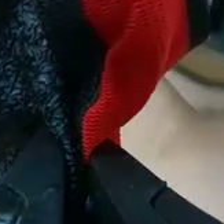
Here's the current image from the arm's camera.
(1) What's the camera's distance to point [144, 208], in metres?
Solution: 0.070
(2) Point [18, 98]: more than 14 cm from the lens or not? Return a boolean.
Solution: false
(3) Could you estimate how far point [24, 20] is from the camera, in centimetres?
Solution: 10.2
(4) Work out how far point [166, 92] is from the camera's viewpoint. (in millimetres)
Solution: 332
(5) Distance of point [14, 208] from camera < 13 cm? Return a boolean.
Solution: true
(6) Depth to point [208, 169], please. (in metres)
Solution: 0.317
